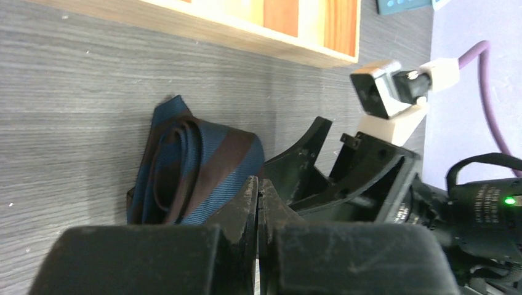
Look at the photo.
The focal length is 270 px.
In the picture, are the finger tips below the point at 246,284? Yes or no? No.
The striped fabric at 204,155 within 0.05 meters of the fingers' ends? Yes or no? Yes.
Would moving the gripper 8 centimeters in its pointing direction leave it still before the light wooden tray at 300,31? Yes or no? Yes.
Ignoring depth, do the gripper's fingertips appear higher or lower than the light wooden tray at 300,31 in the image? Lower.
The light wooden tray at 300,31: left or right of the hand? right
